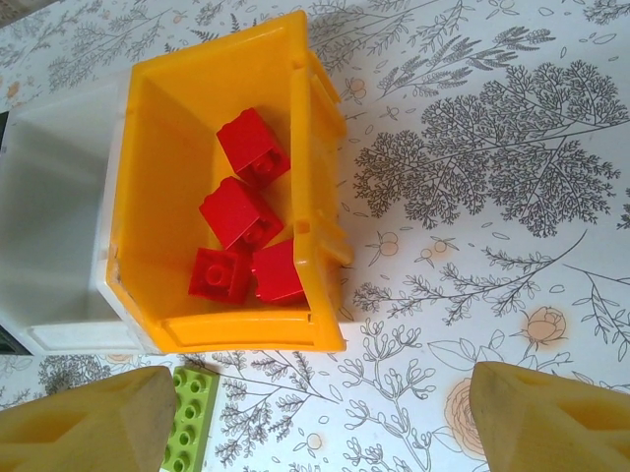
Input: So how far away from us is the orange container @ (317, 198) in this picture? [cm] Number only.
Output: 19.0
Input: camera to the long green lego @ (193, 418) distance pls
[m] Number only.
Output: 0.242
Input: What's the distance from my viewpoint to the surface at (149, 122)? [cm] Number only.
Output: 23.9
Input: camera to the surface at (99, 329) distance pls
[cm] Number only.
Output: 25.0
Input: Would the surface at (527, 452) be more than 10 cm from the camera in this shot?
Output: No.
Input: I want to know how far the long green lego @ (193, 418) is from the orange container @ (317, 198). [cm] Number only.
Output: 16.5
